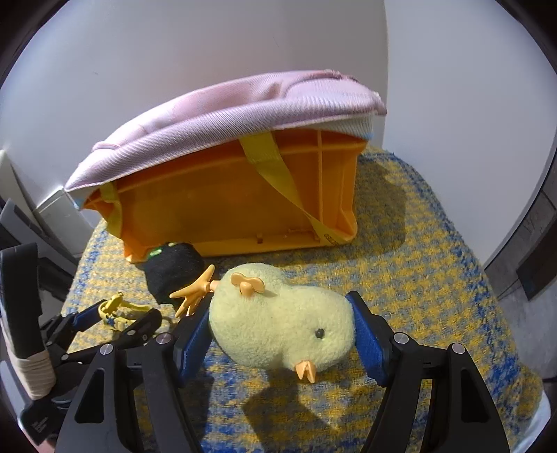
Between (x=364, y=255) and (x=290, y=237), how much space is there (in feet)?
0.252

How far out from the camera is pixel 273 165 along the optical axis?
0.135 meters

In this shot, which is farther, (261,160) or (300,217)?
(300,217)

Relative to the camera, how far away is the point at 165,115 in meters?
0.227

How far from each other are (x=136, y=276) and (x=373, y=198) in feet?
1.023

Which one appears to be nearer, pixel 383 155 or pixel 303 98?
pixel 303 98

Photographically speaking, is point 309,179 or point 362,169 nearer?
point 309,179

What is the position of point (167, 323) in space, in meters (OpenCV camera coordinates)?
(-0.113, 0.084, 0.182)

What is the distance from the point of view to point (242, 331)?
0.084 m

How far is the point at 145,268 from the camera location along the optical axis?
16.4 cm

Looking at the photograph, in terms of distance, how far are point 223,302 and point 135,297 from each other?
189 millimetres

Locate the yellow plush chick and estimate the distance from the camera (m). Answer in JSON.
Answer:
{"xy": [278, 324], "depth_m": 0.084}

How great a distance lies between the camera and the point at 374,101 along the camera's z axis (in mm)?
111

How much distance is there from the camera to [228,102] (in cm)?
24.1

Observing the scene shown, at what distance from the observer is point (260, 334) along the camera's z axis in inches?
3.26

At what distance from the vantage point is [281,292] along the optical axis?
9.2 centimetres

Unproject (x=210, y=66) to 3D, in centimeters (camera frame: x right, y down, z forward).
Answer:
(-12.6, -30.8, 27.5)

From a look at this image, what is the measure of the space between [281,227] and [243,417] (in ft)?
0.578
